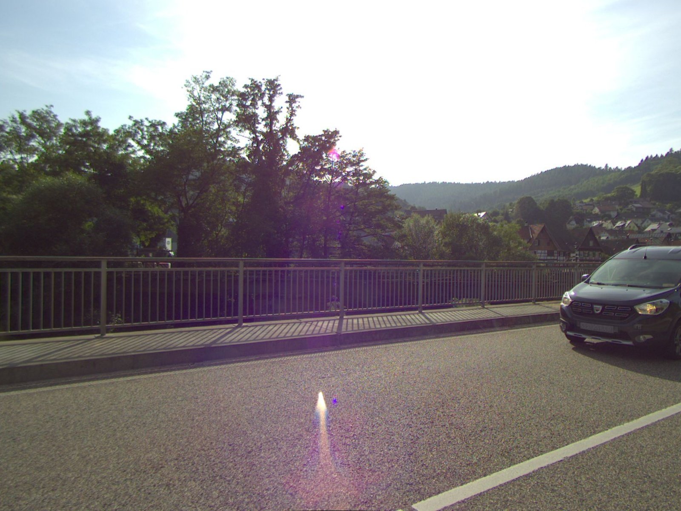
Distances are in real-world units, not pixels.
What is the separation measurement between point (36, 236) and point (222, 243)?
1339 centimetres

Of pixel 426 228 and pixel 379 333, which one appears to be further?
pixel 426 228

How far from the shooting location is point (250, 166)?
41.1 meters

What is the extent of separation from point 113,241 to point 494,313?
86.6ft

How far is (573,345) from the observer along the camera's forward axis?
7.28 m

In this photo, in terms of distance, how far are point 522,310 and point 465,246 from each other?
57.0m

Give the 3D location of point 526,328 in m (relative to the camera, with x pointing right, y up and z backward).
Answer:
(3.88, -1.46, -8.78)

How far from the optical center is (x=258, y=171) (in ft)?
131

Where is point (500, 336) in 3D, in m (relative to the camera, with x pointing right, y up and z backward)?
(3.04, -1.47, -7.99)

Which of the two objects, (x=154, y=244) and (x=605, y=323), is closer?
(x=605, y=323)

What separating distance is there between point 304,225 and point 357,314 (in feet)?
93.8

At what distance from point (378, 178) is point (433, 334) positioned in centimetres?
3874

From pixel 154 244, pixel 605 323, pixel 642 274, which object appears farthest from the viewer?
pixel 154 244

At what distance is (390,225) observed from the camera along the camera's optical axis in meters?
45.6

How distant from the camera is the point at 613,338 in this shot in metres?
7.94

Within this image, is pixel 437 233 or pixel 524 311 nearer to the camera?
pixel 524 311

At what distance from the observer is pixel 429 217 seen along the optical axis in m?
64.7

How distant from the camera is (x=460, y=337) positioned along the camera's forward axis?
7823 millimetres

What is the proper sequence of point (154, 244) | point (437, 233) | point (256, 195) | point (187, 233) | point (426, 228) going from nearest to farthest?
point (187, 233)
point (256, 195)
point (154, 244)
point (426, 228)
point (437, 233)

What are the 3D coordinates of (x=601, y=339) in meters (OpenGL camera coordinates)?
(4.91, -1.51, -7.92)

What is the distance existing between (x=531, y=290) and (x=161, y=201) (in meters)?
30.2

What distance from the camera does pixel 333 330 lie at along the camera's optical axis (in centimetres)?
722

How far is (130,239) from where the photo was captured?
28915 mm
